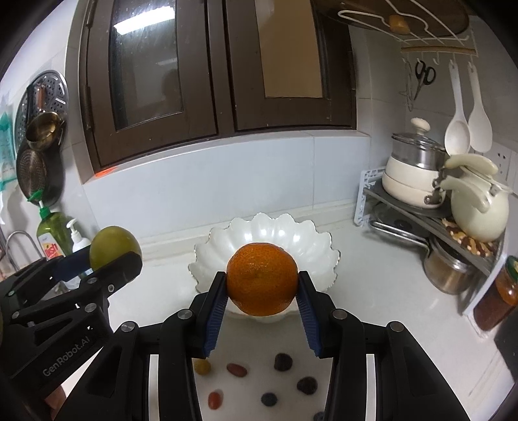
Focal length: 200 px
(1) Could a parallel gripper set to 98 millimetres close around the orange seen at <261, 272>? Return a boolean.
Solution: True
(2) How distant is the white scalloped bowl seen at <310, 249> from the orange seen at <261, 272>? [millimeters]
Solution: About 336 millimetres.
